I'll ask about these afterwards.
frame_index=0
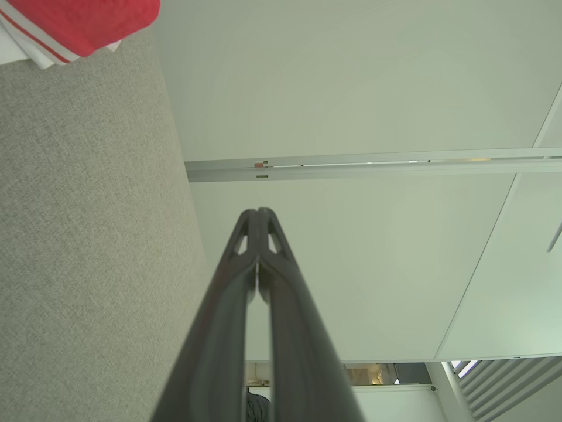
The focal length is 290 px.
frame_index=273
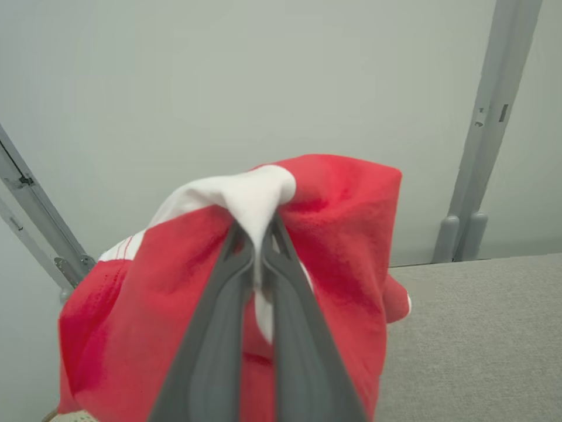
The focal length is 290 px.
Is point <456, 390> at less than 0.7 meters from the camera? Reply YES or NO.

YES

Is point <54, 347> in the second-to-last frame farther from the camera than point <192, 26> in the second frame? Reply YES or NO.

NO

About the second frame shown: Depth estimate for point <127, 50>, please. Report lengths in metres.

0.479 meters

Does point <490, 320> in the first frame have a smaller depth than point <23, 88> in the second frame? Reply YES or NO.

NO

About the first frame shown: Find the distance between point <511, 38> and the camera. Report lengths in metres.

0.635 meters

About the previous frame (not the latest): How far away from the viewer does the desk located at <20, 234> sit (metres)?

0.148 meters

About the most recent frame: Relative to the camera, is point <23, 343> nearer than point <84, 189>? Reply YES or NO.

YES

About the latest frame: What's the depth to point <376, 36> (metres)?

0.493 meters

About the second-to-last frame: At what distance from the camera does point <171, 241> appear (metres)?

0.373 meters

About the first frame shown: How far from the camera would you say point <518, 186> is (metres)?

0.825 meters

